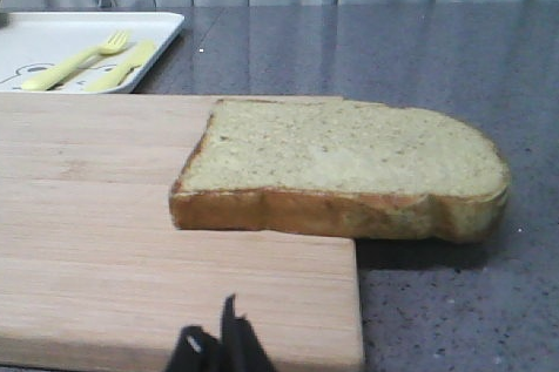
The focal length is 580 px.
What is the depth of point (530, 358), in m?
0.200
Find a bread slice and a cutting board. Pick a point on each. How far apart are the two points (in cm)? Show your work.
Bread slice: pixel (331, 167), depth ≈ 25.6 cm
Cutting board: pixel (5, 234), depth ≈ 25.4 cm
Offset across the image ≈ 14.7 cm
Depth offset = 25.6 − 25.4 = 0.2 cm
Distance = √(offset across the image² + depth offset²) = √(14.7² + 0.2²) = 14.7 cm
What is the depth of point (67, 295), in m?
0.216
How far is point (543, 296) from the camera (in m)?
0.228
